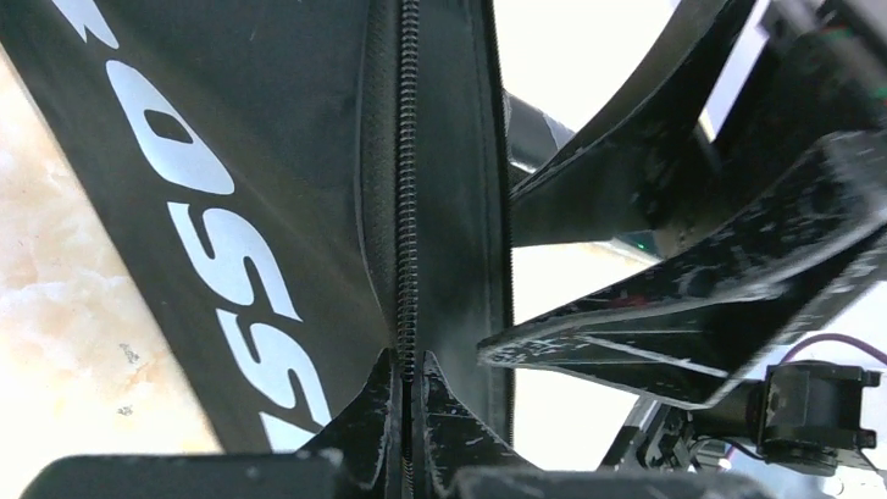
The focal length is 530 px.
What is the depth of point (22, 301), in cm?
21.3
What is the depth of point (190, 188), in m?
0.24
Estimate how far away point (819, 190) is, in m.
0.11
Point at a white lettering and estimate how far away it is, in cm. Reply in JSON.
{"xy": [186, 164], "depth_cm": 23.6}
